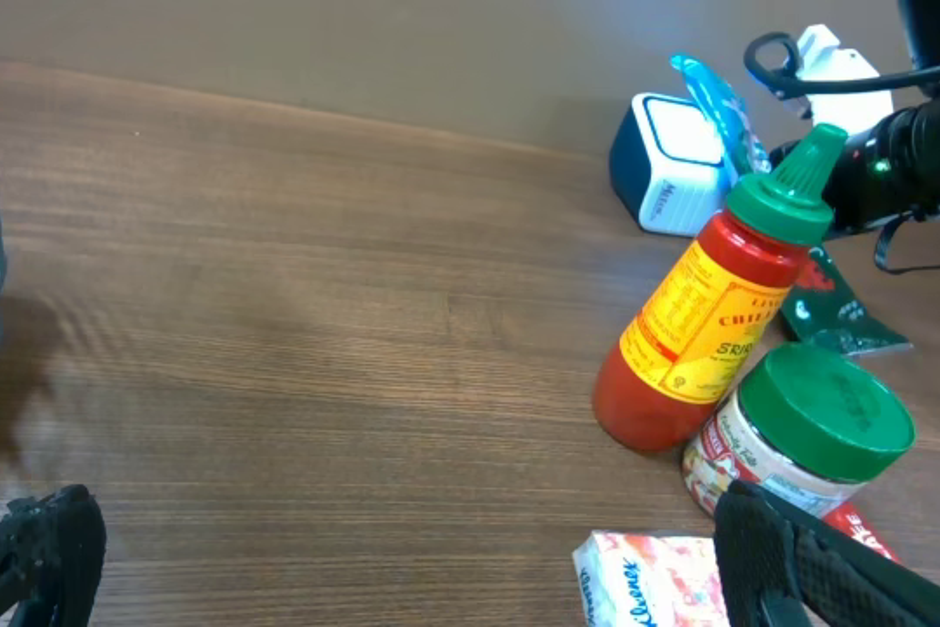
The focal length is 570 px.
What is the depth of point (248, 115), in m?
0.541
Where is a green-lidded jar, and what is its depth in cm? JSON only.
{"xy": [810, 429], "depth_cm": 24.0}
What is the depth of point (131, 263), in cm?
35.6
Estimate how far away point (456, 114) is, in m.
0.596
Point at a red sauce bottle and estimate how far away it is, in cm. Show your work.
Pixel: (678, 356)
Endpoints: (620, 439), (836, 130)
Apparent size = √((836 - 620)² + (439 - 130)²) = 377 px
Physical size ≈ 17.8 cm
Depth = focal length · physical size / apparent size = 570 · 17.8 / 377 = 26.9 cm
